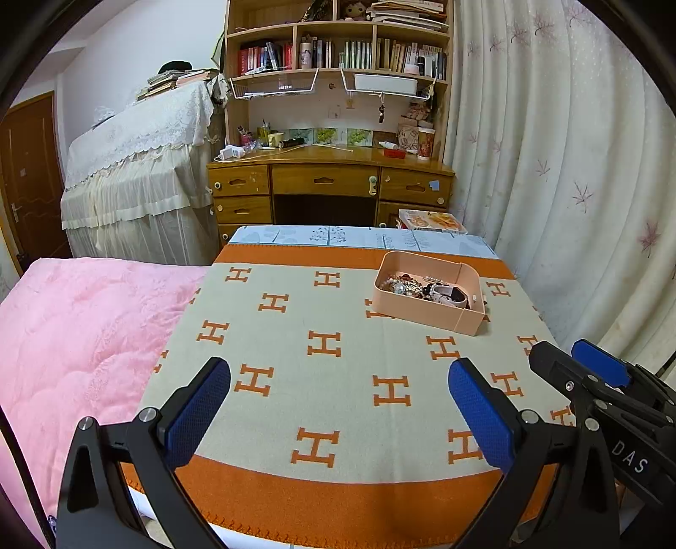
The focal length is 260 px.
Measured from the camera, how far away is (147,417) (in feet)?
0.200

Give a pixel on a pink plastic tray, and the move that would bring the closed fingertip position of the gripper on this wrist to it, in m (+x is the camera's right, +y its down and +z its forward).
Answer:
(422,311), offset (0.129, 0.003, 0.245)

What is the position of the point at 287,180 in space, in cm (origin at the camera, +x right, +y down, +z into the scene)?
(-22.7, -48.6, 111.4)

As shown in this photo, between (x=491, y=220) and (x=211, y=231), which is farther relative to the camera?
(x=211, y=231)

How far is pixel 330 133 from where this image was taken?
141.9cm

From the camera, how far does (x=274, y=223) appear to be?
1267 mm

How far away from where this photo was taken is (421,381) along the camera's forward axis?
0.309 m

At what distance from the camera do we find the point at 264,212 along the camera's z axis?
1.219 m

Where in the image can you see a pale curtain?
(570, 169)

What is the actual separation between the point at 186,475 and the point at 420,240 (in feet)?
2.100

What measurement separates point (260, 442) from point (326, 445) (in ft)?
0.239

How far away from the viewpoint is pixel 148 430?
2.20 inches

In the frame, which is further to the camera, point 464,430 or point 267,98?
point 267,98

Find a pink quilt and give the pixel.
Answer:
[76,338]

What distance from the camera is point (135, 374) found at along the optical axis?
0.418 meters

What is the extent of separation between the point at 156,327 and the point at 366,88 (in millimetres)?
1303

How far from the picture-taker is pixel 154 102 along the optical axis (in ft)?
3.086

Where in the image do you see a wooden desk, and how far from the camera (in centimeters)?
(329, 178), 109.3 centimeters

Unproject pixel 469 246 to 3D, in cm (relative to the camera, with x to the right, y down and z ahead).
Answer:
(33.5, -10.0, 59.3)

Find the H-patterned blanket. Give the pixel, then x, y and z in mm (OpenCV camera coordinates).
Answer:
[329, 380], at (-9, 118, 313)

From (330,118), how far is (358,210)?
65.7 cm

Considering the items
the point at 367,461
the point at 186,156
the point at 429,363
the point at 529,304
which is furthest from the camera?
the point at 186,156
